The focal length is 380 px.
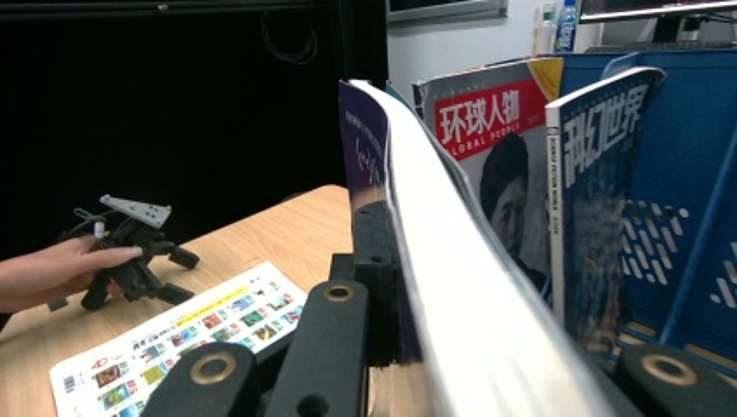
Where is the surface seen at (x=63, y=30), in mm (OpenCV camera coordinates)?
(-890, -522, 1099)

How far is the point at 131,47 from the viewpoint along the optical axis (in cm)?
123.8

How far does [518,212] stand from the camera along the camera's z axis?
1.260 feet

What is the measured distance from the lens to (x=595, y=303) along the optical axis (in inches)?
12.34

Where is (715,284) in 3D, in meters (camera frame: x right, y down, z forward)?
(0.318, 0.069, 0.342)

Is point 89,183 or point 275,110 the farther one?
point 275,110

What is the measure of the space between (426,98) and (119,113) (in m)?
1.357

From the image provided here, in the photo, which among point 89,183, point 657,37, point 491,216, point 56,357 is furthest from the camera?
point 657,37

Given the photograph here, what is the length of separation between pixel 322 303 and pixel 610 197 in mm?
337

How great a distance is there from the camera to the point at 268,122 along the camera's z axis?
1.727 m

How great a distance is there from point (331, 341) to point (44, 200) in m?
1.508

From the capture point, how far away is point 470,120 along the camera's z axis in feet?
0.974

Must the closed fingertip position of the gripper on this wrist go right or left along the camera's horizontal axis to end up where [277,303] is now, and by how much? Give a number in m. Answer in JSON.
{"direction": "left", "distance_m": 0.119}

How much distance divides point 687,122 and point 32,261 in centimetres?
68.0

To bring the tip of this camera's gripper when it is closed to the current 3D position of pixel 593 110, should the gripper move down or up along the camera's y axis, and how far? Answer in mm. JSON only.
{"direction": "up", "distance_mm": 73}

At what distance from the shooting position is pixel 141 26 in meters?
1.244

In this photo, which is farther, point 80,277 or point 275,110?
point 275,110

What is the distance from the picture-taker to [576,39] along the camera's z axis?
159.3 centimetres

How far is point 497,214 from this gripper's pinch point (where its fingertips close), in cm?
26.2

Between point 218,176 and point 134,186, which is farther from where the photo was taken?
point 218,176

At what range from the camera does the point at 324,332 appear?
0.208ft

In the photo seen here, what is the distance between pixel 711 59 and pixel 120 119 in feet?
4.889

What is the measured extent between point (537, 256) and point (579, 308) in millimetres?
157

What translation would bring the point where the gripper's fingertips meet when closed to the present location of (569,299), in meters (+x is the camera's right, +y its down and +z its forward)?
(0.131, 0.057, 0.147)

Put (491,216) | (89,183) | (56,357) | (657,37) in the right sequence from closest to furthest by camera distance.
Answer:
(491,216)
(56,357)
(89,183)
(657,37)

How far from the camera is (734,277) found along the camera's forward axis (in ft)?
1.087

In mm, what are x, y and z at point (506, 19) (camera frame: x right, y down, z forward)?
(531, -717, 1427)
